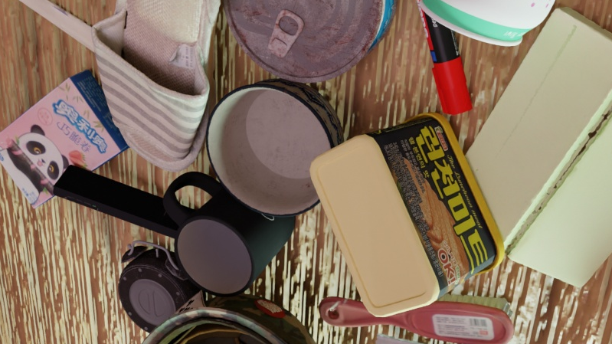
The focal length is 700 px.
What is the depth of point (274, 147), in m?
0.562
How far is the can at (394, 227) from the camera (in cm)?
52.3
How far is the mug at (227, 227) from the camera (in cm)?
63.1
